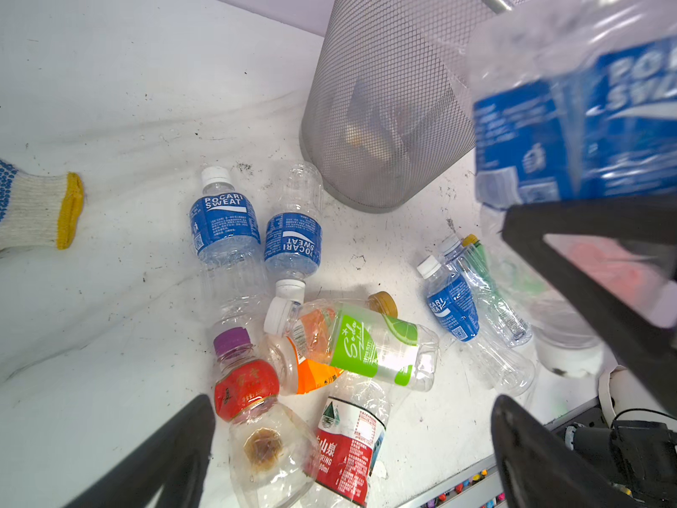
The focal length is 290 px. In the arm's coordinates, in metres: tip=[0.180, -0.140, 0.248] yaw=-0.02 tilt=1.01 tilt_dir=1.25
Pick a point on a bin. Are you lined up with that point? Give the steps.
Bin: pixel (379, 111)
Where the gripper would land if it went straight down: (258, 411)
Gap right in the image ≈ 0.067 m
Gap up in the image ≈ 0.259 m
Image right, in the arm's axes = (cos(yaw), sin(yaw)) = (cos(-0.02), sin(-0.02)) = (1.000, -0.020)
Image up, in the arm's axes = (-sin(yaw), cos(yaw)) = (0.020, 1.000)
Move = gap right × image right + gap up × image up = 0.067 × (1.000, -0.020) + 0.259 × (0.020, 1.000) = (0.072, 0.258) m
Goal = tip + move = (0.180, -0.140) + (0.072, 0.258) = (0.252, 0.118) m
Length of the move = √(0.072² + 0.258²) = 0.268 m
Lined up (within 0.02 m)? 0.268 ≥ 0.02, so no
